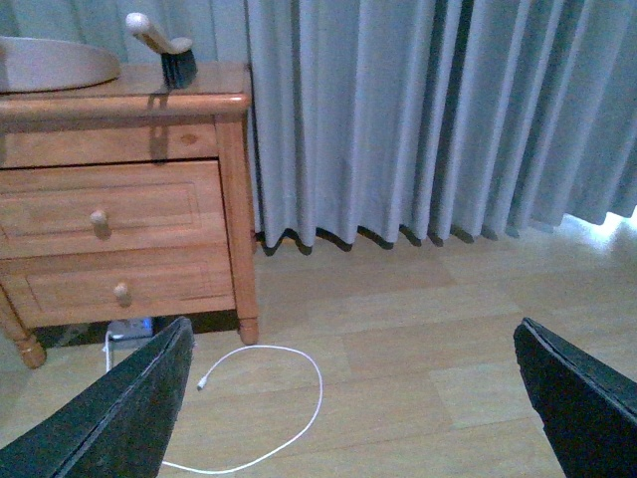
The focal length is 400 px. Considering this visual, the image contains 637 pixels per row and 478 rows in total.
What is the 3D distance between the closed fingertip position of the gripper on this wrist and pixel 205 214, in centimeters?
59.3

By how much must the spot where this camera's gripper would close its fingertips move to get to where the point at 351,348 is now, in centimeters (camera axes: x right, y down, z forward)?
(6.7, 21.0, 78.2)

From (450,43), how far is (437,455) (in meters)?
0.831

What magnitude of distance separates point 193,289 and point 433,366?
0.514m

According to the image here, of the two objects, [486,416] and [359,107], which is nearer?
[486,416]

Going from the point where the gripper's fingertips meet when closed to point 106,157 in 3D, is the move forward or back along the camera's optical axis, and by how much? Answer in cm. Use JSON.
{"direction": "forward", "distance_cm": 47.5}

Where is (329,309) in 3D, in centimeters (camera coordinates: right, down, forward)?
(3.0, 16.5, 100.1)

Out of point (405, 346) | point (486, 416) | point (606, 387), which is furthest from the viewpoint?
point (405, 346)

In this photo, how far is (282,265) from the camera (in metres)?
1.165

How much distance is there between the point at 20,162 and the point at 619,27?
1.185 m

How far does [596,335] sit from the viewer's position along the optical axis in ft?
2.993

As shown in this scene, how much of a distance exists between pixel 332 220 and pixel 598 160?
29.25 inches

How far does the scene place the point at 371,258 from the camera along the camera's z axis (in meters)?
1.189

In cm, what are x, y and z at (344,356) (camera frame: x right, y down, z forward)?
(5.8, 24.4, 86.1)

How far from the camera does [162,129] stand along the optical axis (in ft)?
1.873

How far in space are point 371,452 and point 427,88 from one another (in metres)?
0.784

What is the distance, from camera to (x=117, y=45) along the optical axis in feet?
2.647

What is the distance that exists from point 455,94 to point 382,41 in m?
0.210

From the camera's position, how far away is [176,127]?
1.877 feet

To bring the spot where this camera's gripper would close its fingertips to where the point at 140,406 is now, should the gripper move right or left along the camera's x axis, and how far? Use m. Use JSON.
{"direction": "left", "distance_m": 0.043}

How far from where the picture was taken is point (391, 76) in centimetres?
90.9

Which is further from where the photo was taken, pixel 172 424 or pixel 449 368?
pixel 449 368

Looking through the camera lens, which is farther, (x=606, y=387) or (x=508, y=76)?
(x=508, y=76)

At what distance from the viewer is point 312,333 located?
0.925 meters

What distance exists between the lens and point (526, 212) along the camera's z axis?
109.2cm

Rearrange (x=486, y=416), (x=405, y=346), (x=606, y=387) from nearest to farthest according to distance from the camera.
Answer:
1. (x=606, y=387)
2. (x=486, y=416)
3. (x=405, y=346)

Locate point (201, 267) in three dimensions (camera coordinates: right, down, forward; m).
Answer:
(-0.207, 0.042, 0.703)
